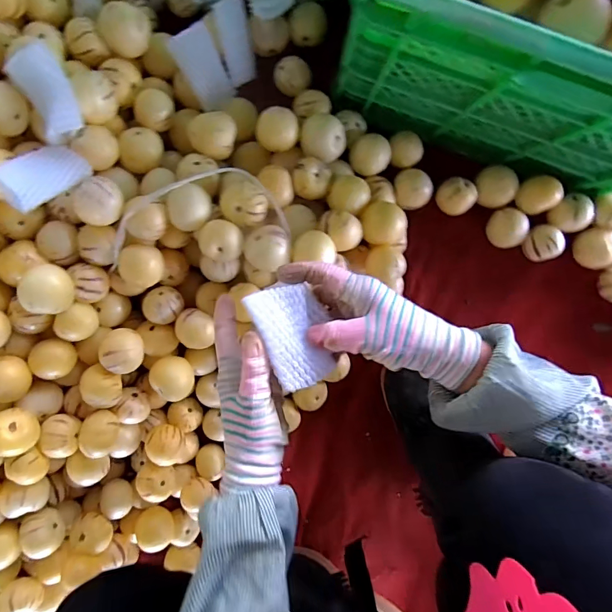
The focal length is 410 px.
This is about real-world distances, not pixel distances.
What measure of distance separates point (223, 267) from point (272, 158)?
161mm

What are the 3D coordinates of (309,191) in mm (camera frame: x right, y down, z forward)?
(3, -137, 491)

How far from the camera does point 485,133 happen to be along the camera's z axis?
1.649 feet

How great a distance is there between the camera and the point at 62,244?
1.483ft

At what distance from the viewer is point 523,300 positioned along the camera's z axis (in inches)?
23.60

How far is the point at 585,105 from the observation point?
14.06 inches

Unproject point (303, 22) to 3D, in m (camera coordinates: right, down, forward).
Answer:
(-0.004, -0.348, 0.503)

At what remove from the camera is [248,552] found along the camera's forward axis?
322 millimetres

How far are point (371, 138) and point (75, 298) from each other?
0.40m

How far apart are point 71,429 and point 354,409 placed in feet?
1.22

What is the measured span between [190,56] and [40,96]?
6.87 inches

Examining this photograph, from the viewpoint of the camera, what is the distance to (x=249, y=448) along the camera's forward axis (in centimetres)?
33.9

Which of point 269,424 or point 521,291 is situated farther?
point 521,291

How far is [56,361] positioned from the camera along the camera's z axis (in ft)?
1.53

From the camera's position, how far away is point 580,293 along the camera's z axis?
1.961ft

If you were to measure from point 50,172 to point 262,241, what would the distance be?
22.9 cm

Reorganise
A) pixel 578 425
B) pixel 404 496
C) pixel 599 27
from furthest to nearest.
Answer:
pixel 404 496 > pixel 599 27 > pixel 578 425

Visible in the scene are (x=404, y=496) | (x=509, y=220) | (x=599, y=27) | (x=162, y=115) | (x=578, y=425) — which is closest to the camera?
(x=578, y=425)

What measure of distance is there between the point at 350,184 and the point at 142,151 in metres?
0.25

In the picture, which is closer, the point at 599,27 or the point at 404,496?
the point at 599,27

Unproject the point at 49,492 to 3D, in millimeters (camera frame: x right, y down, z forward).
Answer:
(-323, 234, 499)

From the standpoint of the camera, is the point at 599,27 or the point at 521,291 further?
the point at 521,291

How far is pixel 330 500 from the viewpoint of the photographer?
0.63m
